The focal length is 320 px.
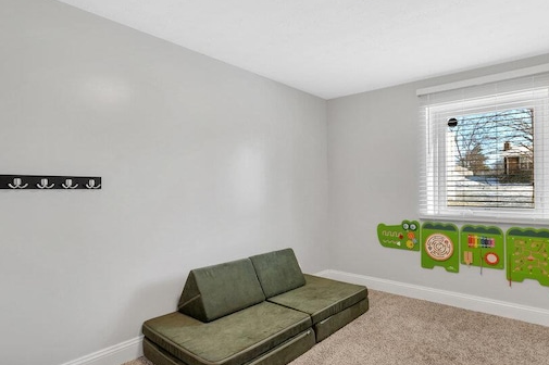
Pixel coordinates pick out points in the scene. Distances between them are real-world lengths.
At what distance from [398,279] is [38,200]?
3.34 m

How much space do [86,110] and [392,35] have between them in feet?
7.43

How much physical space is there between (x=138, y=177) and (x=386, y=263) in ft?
9.09

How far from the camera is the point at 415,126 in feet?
11.0

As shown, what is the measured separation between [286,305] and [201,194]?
1187mm

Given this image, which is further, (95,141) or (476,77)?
(476,77)

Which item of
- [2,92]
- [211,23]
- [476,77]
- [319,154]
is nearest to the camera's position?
[2,92]

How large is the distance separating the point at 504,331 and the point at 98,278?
318cm

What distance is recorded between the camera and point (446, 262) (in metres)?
3.14

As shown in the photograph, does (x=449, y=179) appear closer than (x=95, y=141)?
No

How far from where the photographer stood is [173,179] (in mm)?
2646

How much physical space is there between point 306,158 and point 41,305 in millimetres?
2763

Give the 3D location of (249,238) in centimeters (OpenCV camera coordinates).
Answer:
(-24, 56, 322)

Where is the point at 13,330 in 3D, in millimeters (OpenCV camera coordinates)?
(-1474, 847, 1951)

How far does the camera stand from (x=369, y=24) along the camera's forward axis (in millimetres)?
2231

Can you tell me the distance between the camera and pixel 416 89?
10.9 ft

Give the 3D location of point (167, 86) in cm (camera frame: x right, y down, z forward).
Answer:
(-84, -77, 263)

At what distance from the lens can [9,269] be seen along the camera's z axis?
6.39ft

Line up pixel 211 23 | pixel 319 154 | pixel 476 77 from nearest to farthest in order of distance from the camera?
pixel 211 23
pixel 476 77
pixel 319 154

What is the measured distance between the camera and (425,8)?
6.52 ft

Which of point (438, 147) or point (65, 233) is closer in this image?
point (65, 233)

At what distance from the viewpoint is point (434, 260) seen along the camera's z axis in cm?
322

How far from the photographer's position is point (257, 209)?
3296mm
